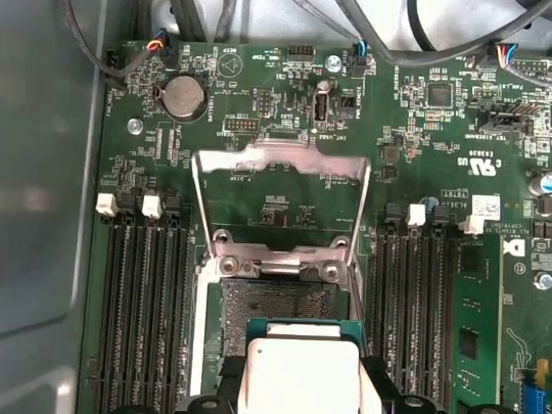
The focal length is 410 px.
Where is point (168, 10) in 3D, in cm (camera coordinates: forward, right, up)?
(22.0, -5.8, 10.6)

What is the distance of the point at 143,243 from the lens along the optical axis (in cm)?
18.8

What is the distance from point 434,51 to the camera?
193mm

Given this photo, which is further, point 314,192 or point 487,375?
point 314,192

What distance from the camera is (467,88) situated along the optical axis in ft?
0.638

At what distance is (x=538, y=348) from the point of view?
0.180 m

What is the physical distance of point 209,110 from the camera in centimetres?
19.8

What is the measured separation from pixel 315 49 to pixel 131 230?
0.404 ft

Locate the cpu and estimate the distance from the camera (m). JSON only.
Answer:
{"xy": [301, 393], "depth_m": 0.149}

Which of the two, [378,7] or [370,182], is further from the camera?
[378,7]

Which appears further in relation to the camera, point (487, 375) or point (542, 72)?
point (542, 72)

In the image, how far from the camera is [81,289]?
18.7 cm

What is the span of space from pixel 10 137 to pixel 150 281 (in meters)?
0.083

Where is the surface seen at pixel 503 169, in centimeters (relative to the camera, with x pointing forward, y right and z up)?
(18.9, 10.7, 1.8)

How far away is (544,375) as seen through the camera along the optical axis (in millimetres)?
168

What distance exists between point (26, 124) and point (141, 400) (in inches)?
5.00

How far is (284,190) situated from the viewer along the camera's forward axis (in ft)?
0.631

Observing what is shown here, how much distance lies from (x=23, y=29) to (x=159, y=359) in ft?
0.470
